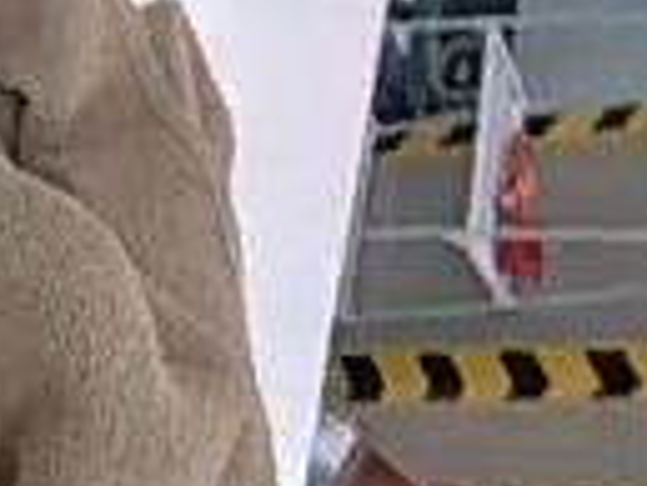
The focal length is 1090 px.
distance from camera to pixel 624,152, in cm? Return JSON. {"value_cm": 248.1}
Verify: pixel 72,177 has smaller depth from the camera than pixel 368,2. Return JSON. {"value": true}
Give the 3D distance separating pixel 368,2 and pixel 188,167. In cm, please. Return JSON. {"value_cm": 41.3}
